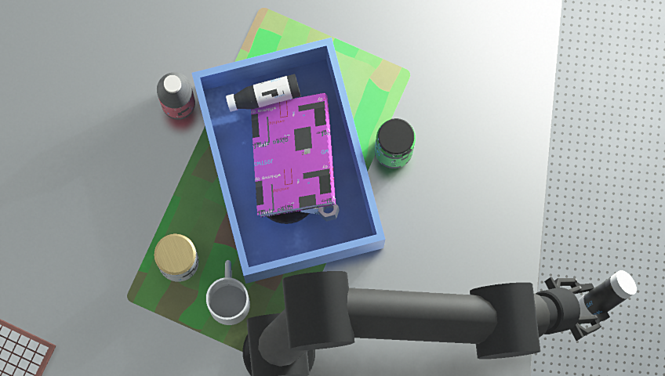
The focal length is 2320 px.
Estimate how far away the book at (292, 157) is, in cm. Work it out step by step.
Physical size ≈ 21.1 cm
Opposite edges: (288, 99), (296, 210)
Size in the image = sqrt((296 - 288)^2 + (210 - 99)^2) = 111 px
Depth = focal length * physical size / size in the image = 2320 * 21.1 / 111 = 441.0 cm
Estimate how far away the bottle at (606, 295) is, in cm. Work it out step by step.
Physical size ≈ 10.5 cm
Opposite edges: (580, 314), (631, 279)
Size in the image = sqrt((631 - 580)^2 + (314 - 279)^2) = 62 px
Depth = focal length * physical size / size in the image = 2320 * 10.5 / 62 = 392.9 cm
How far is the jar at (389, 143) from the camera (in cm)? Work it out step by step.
Physical size ≈ 6.8 cm
Opposite edges: (376, 143), (414, 143)
Size in the image = 414 - 376 = 38 px
Depth = focal length * physical size / size in the image = 2320 * 6.8 / 38 = 415.2 cm
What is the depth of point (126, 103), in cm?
429.0
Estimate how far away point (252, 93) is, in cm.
418.8
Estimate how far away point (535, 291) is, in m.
4.240
